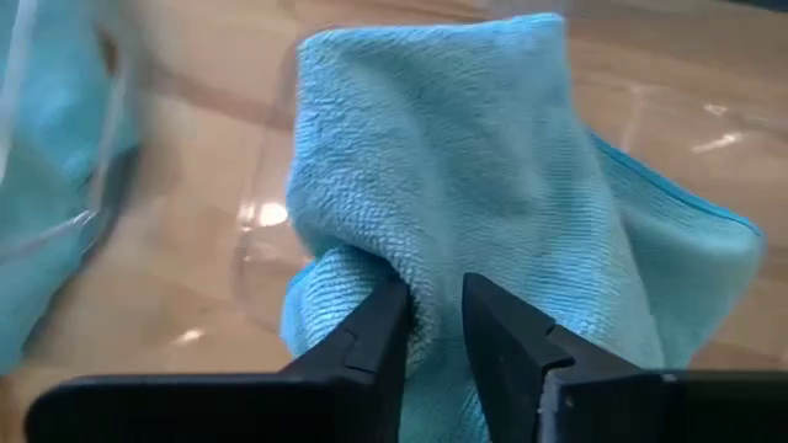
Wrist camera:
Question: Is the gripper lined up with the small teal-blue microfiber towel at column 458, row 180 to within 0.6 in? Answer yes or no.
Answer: no

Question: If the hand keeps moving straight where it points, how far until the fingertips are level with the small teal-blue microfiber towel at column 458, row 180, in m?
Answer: 0.021 m

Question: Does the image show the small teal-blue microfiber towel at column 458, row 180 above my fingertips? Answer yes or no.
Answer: yes

